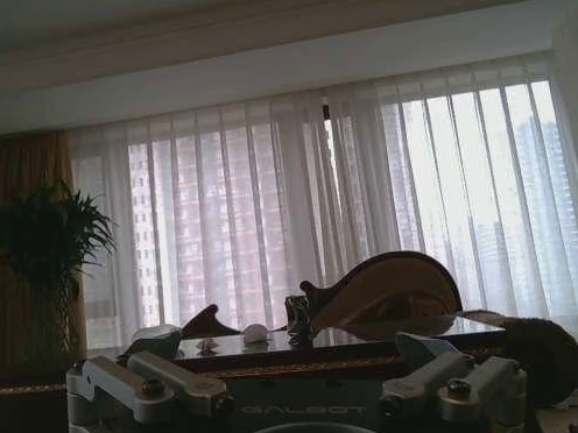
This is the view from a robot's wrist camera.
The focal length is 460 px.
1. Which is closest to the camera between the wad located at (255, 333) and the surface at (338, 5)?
It looks like the wad located at (255, 333) is nearer.
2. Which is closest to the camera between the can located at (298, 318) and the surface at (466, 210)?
It looks like the can located at (298, 318) is nearer.
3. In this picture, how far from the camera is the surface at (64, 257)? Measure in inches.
The depth is 100.2 in.
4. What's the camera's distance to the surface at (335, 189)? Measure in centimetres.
It's 318.9 cm away.
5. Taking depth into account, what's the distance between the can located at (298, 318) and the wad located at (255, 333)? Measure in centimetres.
Estimated: 10.8 cm.
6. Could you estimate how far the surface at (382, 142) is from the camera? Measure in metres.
Somewhere near 3.206 m.
